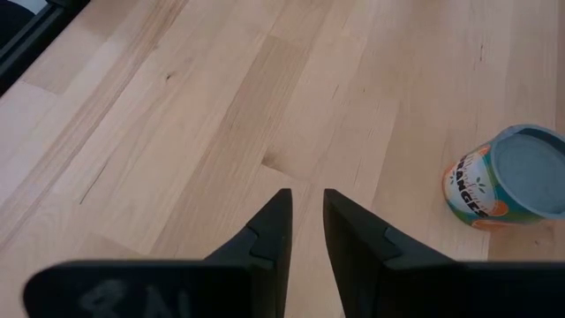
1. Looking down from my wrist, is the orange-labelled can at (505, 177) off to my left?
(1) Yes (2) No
2
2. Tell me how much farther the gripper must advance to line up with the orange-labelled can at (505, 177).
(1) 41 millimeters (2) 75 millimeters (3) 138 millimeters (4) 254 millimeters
2
